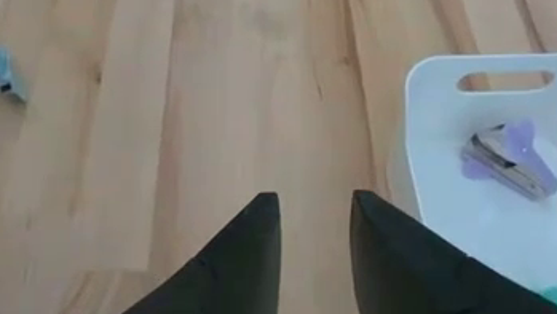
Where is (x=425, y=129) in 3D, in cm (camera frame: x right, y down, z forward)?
(9.2, -1.7, 32.6)

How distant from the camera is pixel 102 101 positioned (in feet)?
1.150

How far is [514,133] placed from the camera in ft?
1.054

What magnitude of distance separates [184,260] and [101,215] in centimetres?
5.8

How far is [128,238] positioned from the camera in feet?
0.999

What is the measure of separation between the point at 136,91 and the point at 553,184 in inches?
10.82

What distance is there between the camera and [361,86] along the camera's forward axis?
1.206ft

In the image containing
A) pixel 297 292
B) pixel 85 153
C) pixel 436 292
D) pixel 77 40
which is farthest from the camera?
pixel 77 40

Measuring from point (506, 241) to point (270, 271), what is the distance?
0.273m

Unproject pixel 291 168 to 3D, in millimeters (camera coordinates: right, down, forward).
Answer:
(8, 7, 333)

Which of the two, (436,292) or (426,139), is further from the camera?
(426,139)

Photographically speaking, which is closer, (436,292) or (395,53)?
(436,292)

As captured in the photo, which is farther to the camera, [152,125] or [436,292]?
[152,125]

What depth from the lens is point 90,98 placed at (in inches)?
13.84

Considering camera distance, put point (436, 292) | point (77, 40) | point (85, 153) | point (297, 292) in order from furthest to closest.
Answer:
point (77, 40)
point (85, 153)
point (297, 292)
point (436, 292)

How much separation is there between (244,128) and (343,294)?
123 mm

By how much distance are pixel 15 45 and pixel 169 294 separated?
367mm

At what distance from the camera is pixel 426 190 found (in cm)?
32.7

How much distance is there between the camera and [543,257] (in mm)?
309

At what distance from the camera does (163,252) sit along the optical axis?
0.302 metres

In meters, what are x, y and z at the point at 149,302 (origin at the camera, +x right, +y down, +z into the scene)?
(-0.016, 0.017, 0.063)

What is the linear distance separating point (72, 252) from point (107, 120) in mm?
91

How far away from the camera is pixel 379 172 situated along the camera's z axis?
334 millimetres
